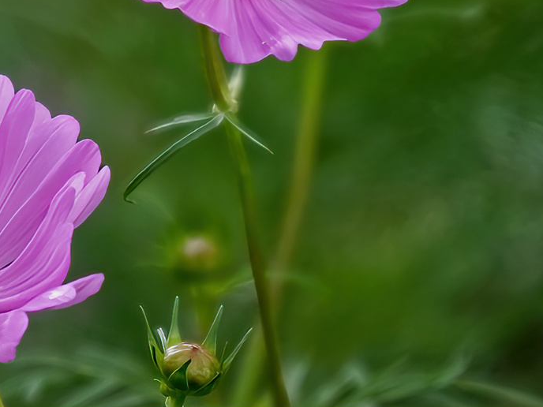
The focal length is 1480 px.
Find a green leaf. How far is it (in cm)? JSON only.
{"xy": [171, 152], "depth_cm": 25.8}
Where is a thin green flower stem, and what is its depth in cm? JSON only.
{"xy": [249, 218], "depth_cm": 27.7}
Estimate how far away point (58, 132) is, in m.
0.27
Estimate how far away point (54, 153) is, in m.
0.27
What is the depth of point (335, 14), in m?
0.28
